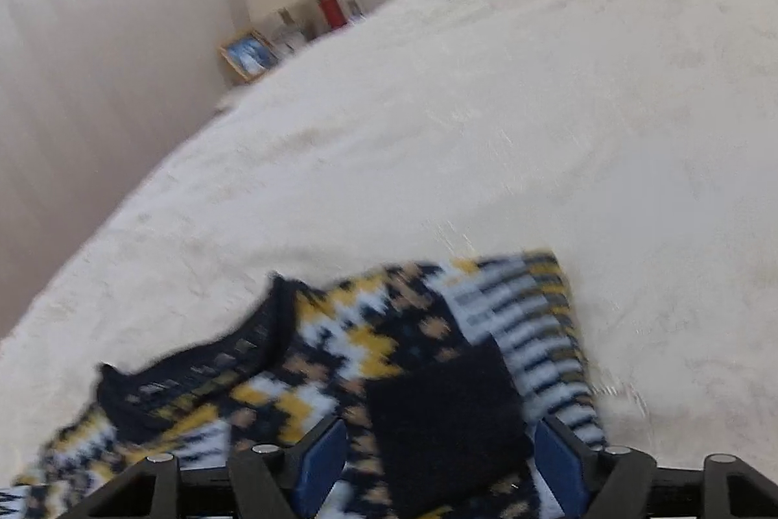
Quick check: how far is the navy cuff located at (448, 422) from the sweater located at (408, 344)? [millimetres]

48

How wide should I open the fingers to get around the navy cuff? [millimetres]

64

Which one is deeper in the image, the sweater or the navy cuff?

sweater

